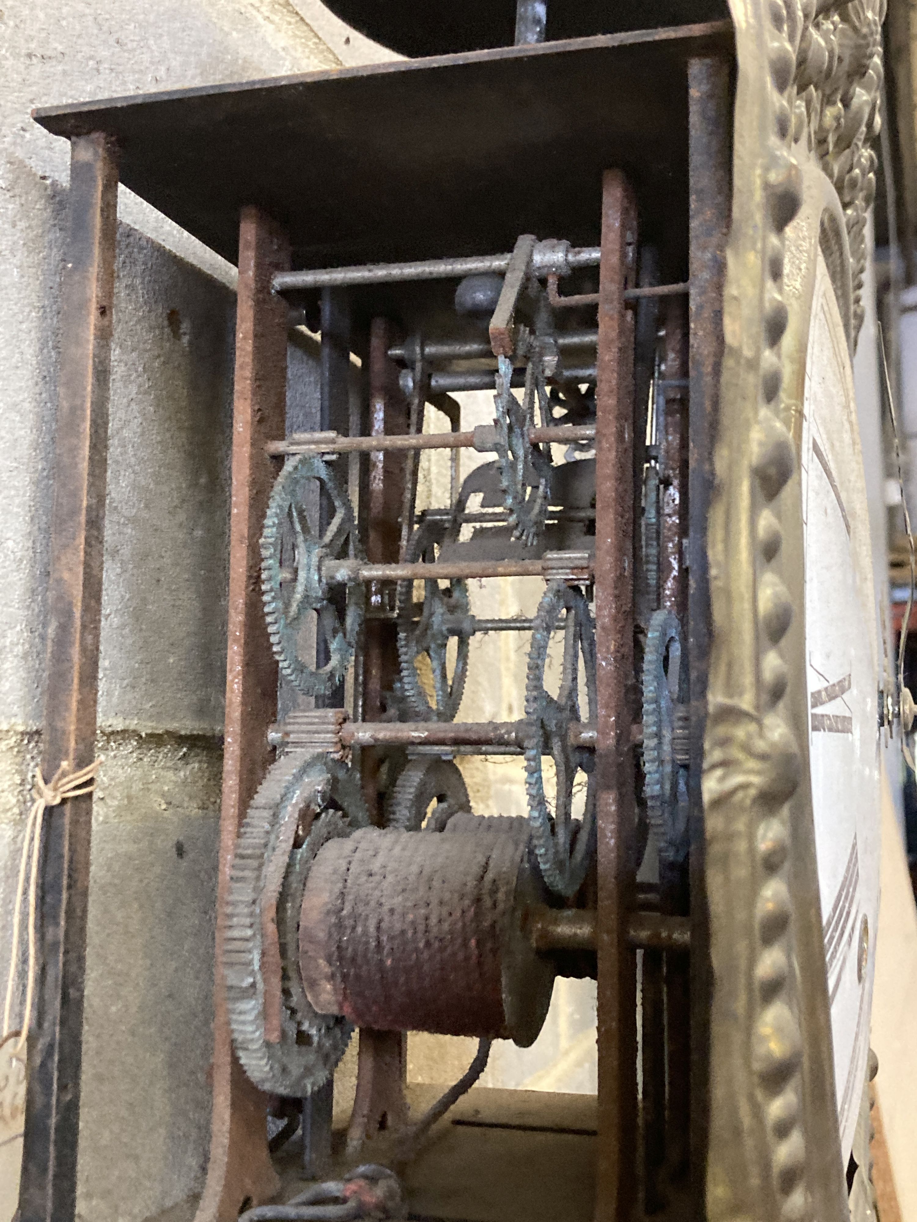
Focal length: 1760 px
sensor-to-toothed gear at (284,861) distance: 42.1 cm
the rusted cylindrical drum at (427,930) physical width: 5.3 cm
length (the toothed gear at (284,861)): 8.2 cm
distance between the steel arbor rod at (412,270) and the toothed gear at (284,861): 15.1 cm
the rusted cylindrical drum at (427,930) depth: 42.3 cm
